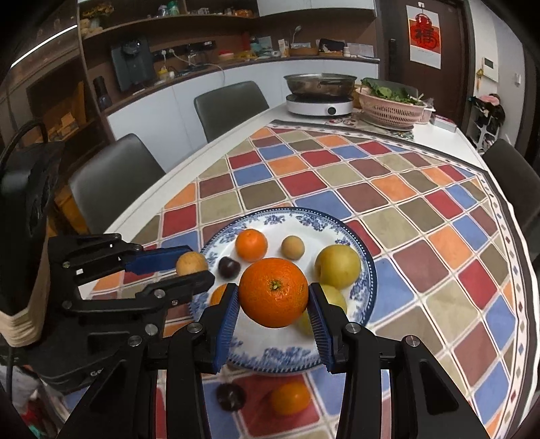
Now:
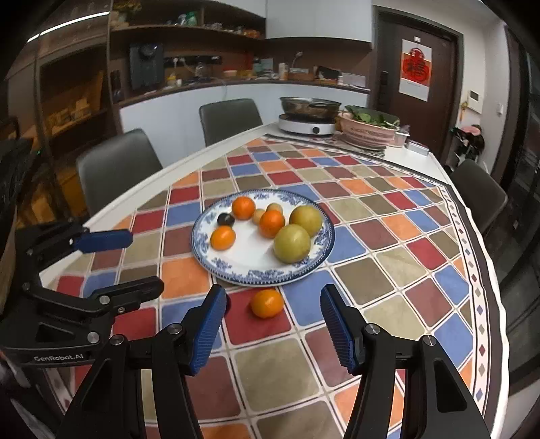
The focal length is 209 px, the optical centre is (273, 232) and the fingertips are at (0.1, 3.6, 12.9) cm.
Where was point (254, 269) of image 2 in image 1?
[272, 347]
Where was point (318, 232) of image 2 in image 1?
[355, 279]
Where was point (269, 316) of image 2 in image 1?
[292, 413]
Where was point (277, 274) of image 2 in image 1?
[302, 355]
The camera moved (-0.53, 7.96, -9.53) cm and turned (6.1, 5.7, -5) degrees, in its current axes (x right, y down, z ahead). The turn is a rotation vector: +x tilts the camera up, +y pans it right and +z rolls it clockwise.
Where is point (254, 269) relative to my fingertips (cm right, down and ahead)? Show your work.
Same point in image 1: (272, 347)
Lens distortion: too large to triangulate
Depth ≈ 26.0 cm
Right of the camera = (x - centre x) × depth / focal length = (254 - 273) × 26.0 / 209 = -2.4 cm
Down from the camera = (y - centre y) × depth / focal length = (269 - 232) × 26.0 / 209 = 4.6 cm
From the fingertips = (right, down, depth) - fingertips = (-2.4, 4.6, 26.0) - (0.1, 3.6, 12.9) = (-2.5, 1.0, 13.1) cm
Between the fingers? no
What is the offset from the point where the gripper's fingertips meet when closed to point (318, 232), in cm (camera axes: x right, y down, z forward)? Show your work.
Same point in image 1: (355, 279)
Lens distortion: small
Corrected for the turn = (355, 279) rotated by (-6.1, -5.7, 5) degrees = (329, 307)
Disparity in y = 307 - 232 = 75 px
Pixels from centre = 307 - 232 = 75 px
Depth = (focal length × move down - pixels from centre × move ahead) / disparity = (209 × 7.96 - 75 × (-9.53)) / 75 = (1663.64 - (-714.75)) / 75 = 2378.39 / 75 = 31.7 cm
Right of the camera ≈ 7.0 cm
Down from the camera ≈ 0.0 cm
From the fingertips = (right, down, depth) - fingertips = (7.0, 0.0, 31.7) - (0.1, 3.6, 12.9) = (6.9, -3.6, 18.8) cm
Between the fingers? no
